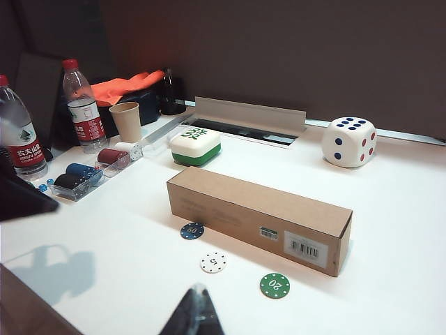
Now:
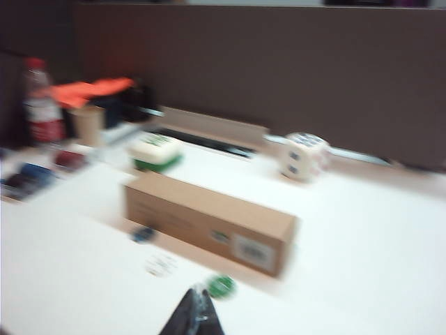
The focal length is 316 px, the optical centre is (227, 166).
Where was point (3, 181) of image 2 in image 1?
[52, 182]
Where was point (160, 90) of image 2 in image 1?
[193, 80]
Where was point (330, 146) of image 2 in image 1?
[375, 127]
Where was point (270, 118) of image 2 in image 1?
[308, 101]
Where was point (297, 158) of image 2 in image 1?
[340, 142]
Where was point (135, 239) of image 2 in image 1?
[184, 236]
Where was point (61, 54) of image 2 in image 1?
[92, 48]
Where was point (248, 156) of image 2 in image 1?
[288, 143]
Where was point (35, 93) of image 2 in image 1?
[72, 93]
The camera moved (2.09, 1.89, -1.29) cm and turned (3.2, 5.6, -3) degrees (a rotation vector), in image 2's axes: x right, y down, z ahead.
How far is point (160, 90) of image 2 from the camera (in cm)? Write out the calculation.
In image 1: (193, 80)
Lens distortion: small
With the camera's turn undone = (193, 80) rotated by (-3.2, -5.6, 3) degrees = (166, 95)
Parallax in x = 166 - 160 = 6 px, too small to triangulate
Estimated depth ≈ 100.9 cm
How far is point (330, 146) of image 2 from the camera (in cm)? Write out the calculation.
In image 1: (375, 127)
Lens distortion: small
With the camera's turn undone = (375, 127) rotated by (-3.2, -5.6, 3) degrees = (340, 153)
Parallax in x = 340 - 330 = 10 px
Pixels from centre = 340 - 227 = 113 px
Depth = (focal length × move right - pixels from centre × move ahead) / parallax = (316 × 2.09 - 113 × (-1.29)) / 10 = (660.44 - (-145.77)) / 10 = 806.21 / 10 = 80.6 cm
